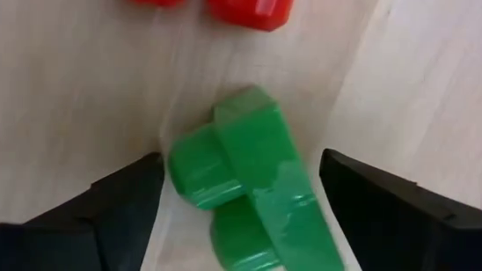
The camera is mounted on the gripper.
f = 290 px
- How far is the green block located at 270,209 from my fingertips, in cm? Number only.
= 2.7
